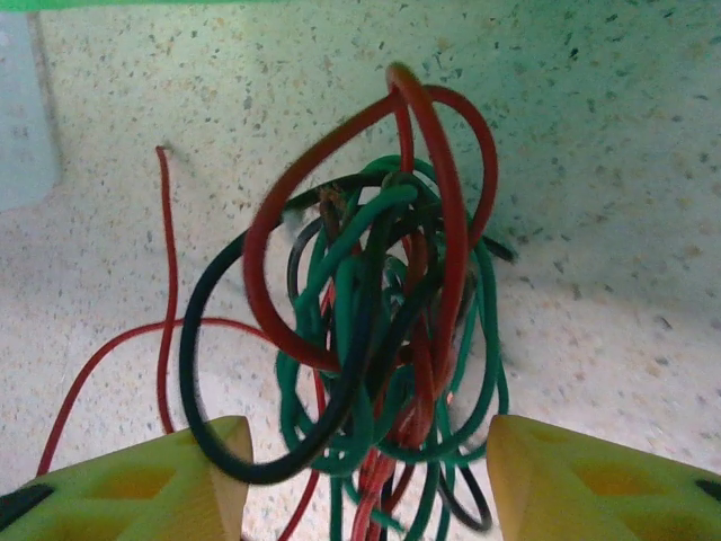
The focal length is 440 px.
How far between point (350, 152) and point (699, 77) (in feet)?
0.314

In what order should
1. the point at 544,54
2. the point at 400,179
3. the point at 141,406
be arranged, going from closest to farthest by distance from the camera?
1. the point at 400,179
2. the point at 544,54
3. the point at 141,406

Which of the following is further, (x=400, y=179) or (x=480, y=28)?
(x=480, y=28)

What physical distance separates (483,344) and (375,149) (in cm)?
7.2

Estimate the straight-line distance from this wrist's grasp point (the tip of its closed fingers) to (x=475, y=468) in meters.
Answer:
0.073

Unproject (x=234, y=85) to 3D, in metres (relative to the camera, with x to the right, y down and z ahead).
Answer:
(-0.049, -0.073, 0.169)

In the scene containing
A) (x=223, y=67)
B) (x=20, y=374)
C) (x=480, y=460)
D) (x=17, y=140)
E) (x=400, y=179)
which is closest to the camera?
(x=400, y=179)

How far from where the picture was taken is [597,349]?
0.124 meters

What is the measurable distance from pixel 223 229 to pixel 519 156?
0.120 m

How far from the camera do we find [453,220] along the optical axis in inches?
2.85

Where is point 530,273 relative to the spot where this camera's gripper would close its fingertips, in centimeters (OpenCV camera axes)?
(4.8, -3.5, 3.6)

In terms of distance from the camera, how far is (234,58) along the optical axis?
167 mm

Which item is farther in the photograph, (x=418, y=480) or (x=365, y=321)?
(x=418, y=480)

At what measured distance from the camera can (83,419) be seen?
271 mm

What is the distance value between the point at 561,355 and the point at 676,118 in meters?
0.068

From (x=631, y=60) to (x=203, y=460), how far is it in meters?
0.131

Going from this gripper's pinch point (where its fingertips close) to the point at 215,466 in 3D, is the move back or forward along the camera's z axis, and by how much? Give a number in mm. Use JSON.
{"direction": "back", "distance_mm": 20}

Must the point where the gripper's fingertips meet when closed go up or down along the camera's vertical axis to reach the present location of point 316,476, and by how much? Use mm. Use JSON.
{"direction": "down", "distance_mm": 49}

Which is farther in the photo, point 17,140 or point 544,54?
point 17,140

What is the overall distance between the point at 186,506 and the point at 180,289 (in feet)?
0.512

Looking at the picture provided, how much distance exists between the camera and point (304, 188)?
0.527 feet

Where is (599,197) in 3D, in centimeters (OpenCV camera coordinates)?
(6.4, -2.1, 11.7)

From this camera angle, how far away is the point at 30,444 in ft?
1.031

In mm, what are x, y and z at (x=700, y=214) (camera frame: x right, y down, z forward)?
(83, -15, 107)

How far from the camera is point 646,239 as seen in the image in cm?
11.4

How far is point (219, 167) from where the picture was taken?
180 mm

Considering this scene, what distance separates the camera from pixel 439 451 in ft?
0.313
